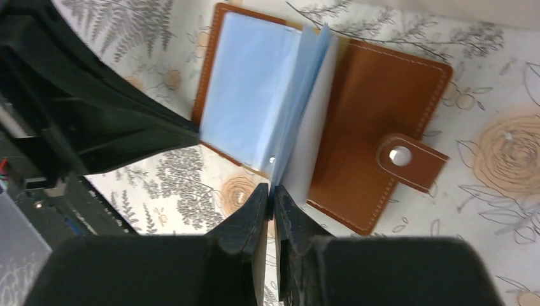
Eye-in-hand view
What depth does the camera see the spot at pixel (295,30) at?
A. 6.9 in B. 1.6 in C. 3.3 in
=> A
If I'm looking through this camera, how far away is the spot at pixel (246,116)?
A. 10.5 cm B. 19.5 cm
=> B
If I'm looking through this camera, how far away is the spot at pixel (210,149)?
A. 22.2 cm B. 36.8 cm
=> A
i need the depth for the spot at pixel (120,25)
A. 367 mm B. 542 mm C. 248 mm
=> C
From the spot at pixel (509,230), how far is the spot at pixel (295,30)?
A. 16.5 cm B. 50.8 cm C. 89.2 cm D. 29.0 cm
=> A
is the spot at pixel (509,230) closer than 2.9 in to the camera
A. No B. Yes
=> A
